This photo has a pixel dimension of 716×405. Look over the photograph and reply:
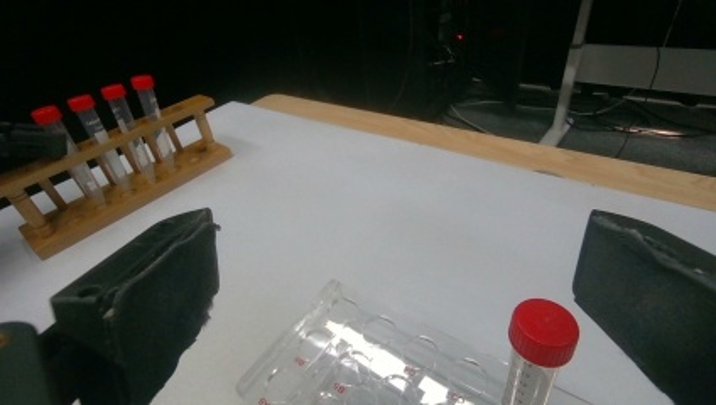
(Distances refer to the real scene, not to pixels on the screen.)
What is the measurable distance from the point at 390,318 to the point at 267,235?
20.5cm

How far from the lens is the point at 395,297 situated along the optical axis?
28.9 centimetres

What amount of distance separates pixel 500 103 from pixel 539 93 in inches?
9.65

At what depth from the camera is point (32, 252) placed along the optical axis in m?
0.39

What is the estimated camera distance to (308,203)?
0.40 m

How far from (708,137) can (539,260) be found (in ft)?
5.75

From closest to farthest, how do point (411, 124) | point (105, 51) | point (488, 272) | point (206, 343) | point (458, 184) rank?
point (206, 343) → point (488, 272) → point (458, 184) → point (411, 124) → point (105, 51)

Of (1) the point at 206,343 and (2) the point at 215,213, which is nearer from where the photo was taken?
(1) the point at 206,343

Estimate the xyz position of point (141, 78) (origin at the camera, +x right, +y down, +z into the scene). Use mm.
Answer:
(-240, -137, 404)

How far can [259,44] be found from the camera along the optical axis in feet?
4.94

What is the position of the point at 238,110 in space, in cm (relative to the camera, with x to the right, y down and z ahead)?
(-21.0, -16.2, 64.9)

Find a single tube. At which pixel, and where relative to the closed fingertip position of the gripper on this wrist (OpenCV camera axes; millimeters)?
(537, 355), offset (50, 43, 6)

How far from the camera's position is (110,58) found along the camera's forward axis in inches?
43.48

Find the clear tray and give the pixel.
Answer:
(338, 355)

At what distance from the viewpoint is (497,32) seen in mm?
1690

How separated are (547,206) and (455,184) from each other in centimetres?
9.4

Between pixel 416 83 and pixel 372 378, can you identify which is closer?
pixel 372 378

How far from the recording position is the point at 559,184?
0.38 m

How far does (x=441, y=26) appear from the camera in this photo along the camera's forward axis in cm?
189.7
